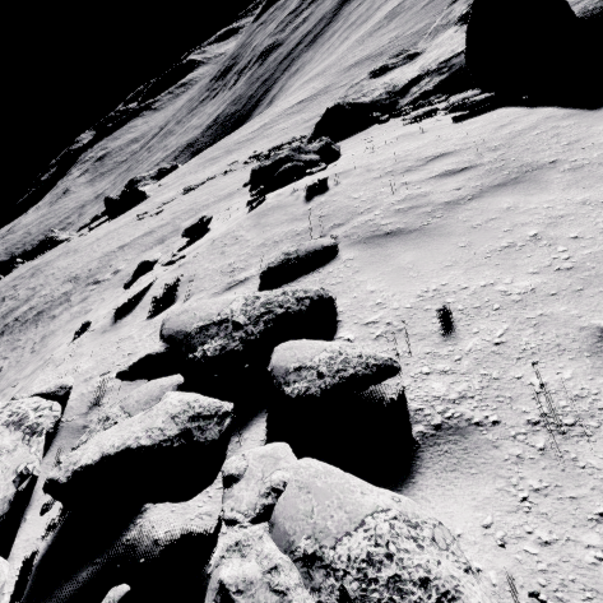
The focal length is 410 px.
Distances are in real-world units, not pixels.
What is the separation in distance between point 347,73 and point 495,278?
55196mm

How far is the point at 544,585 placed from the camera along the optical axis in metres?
1.95

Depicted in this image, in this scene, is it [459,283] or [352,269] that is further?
[352,269]

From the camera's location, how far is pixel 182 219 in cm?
2008

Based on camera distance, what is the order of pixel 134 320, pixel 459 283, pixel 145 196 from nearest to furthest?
pixel 459 283
pixel 134 320
pixel 145 196

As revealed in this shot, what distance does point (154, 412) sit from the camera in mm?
2938

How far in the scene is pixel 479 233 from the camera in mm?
4574

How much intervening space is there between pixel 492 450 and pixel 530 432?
25 cm

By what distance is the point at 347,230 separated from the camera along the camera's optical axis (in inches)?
236

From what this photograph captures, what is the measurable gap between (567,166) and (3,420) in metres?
6.96

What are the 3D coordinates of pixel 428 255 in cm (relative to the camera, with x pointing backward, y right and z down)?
(-459, 139, -53)

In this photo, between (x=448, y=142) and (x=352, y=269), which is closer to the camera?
(x=352, y=269)

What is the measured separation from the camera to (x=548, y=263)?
148 inches

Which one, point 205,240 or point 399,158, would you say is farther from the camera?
point 205,240

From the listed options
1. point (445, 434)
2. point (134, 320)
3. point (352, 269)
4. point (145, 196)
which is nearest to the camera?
point (445, 434)

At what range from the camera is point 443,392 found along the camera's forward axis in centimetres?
304

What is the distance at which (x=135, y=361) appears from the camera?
4207 millimetres

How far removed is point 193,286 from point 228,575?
6082 mm

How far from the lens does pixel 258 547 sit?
2.00m

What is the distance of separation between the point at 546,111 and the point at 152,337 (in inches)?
302

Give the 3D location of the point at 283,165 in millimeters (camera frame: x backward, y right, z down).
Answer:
(-11554, -552, -3994)

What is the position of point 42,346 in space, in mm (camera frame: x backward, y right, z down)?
(-14113, -9313, 1561)

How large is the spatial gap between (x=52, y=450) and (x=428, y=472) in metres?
3.72
